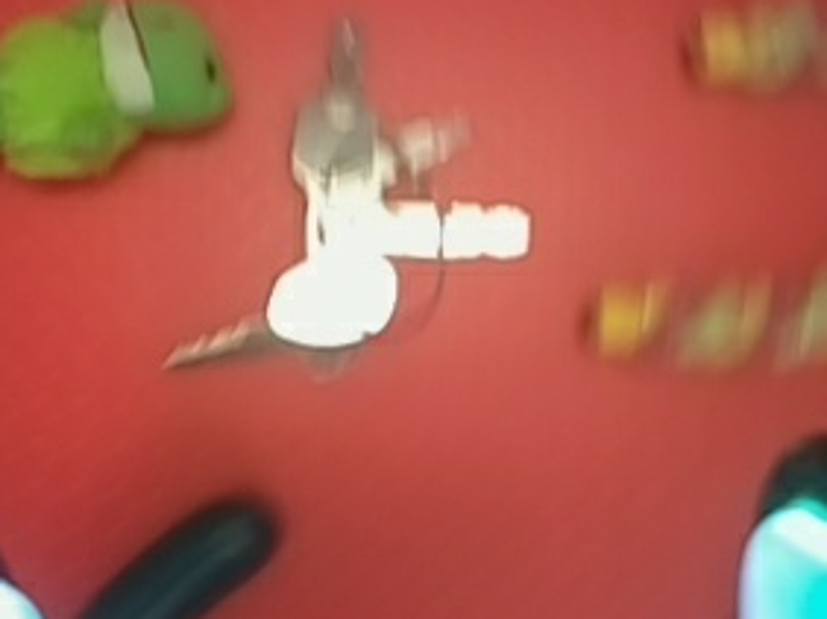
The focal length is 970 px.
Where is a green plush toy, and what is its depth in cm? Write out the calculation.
Pixel: (68, 89)
Endpoints: (44, 18), (97, 173)
Size in the image = √((97 - 44)² + (173 - 18)²) = 164 px
Actual size ≈ 4.1 cm
Depth = focal length · actual size / size in the image = 970 · 4.1 / 164 = 24.2 cm
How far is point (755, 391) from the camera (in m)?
0.283
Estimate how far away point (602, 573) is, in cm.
27.7
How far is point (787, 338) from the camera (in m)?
0.273
